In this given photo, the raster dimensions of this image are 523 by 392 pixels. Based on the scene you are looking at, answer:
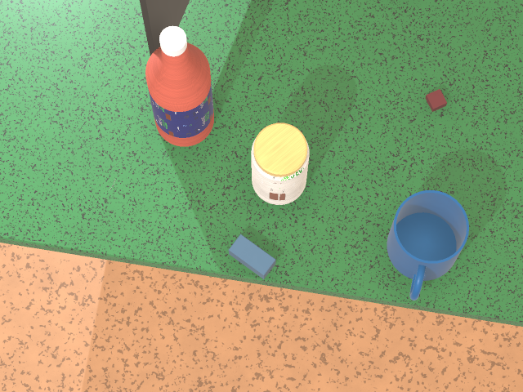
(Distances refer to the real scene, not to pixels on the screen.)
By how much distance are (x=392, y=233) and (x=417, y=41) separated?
0.293m

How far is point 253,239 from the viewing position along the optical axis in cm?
205.1

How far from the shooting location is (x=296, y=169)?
1.924 meters

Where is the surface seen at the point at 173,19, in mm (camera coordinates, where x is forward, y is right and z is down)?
(1981, -107, -215)

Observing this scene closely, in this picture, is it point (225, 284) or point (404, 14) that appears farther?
point (225, 284)

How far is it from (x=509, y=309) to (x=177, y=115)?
48.0 centimetres

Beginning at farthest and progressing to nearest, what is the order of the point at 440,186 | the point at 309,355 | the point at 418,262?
the point at 309,355
the point at 440,186
the point at 418,262

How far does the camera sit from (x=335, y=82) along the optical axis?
2.102 m

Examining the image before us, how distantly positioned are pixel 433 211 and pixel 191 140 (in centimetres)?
31.8

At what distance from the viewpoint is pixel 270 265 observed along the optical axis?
2.016 meters

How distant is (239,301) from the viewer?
278.9cm

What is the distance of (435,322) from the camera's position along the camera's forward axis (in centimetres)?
278.1

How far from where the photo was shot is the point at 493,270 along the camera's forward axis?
2.042 m

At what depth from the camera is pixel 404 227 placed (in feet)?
6.729

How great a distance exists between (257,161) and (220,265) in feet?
0.589

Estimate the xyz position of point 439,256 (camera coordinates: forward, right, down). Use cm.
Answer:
(204.2, 22.3, 7.6)

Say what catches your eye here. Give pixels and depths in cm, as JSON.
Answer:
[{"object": "mug", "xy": [426, 237], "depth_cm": 204.8}, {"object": "block", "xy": [435, 100], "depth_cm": 208.3}]

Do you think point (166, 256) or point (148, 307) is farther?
point (148, 307)
